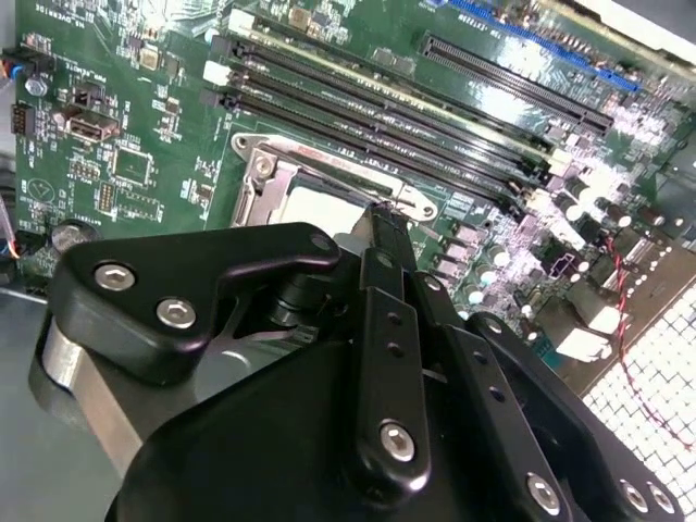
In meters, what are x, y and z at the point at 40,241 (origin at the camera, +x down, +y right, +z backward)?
(-0.008, -0.155, -0.216)

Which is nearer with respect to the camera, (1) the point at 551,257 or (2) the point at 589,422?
(2) the point at 589,422

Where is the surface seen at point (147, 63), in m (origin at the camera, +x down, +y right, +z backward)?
(-0.080, -0.082, -0.175)

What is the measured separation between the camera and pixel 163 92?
0.599ft

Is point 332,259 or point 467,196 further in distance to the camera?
point 467,196

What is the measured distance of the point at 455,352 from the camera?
9.2 cm

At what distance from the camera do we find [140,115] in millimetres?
187

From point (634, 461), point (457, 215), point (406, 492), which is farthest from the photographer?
point (457, 215)

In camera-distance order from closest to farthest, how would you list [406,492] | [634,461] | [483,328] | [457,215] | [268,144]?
1. [406,492]
2. [634,461]
3. [483,328]
4. [268,144]
5. [457,215]

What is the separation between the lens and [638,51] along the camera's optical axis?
0.371 ft

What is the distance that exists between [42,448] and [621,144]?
284 millimetres

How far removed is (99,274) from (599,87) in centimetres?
20.3

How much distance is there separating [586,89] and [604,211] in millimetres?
64

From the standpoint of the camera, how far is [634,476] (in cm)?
8.3

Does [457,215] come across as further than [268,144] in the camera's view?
Yes

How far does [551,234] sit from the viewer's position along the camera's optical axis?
221 mm

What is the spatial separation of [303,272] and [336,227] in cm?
10.5

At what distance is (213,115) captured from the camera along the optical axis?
0.616 feet

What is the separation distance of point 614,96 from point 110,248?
204 millimetres

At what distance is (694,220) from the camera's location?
195 millimetres

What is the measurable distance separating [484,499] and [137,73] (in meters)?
0.19

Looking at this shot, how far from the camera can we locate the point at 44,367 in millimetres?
77

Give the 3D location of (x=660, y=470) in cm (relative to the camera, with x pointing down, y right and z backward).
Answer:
(9.1, 13.5, -18.3)
